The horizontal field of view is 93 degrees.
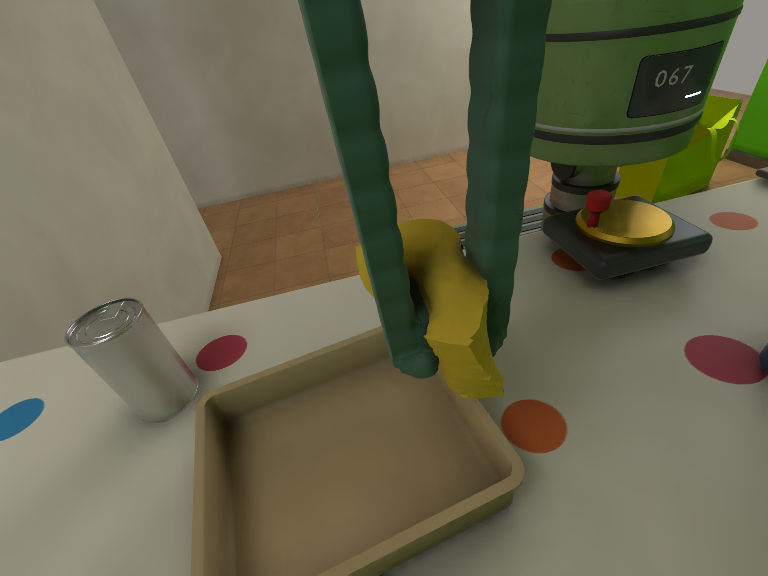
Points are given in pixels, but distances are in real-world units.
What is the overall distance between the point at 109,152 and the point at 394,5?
211.5cm

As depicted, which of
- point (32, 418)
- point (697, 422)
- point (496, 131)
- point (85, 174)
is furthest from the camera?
point (85, 174)

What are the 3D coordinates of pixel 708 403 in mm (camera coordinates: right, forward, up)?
(286, 322, -102)

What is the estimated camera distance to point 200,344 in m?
0.472

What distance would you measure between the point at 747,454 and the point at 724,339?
5.11 inches

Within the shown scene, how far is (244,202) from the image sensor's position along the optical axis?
2.979m

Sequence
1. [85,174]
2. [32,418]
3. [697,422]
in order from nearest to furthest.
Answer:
[697,422] < [32,418] < [85,174]

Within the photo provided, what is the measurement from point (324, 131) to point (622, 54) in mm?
2597

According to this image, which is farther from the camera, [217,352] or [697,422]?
[217,352]

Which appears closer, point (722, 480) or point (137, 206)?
point (722, 480)

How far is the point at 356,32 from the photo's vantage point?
0.362ft

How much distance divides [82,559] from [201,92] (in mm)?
2940

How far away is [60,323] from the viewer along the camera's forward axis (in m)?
0.955

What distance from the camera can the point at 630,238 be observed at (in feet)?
1.422

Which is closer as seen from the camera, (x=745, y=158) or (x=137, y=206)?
(x=137, y=206)

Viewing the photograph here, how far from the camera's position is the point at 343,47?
11.2 centimetres

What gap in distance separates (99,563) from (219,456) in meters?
0.111

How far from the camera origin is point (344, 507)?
0.292m

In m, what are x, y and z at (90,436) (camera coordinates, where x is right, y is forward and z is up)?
(-0.309, 0.385, -0.156)

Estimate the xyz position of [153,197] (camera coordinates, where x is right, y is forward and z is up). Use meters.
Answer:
(-1.026, 1.629, 0.403)

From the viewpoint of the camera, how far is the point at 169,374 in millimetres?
372

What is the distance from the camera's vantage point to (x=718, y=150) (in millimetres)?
2064

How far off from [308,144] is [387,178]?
119.33 inches
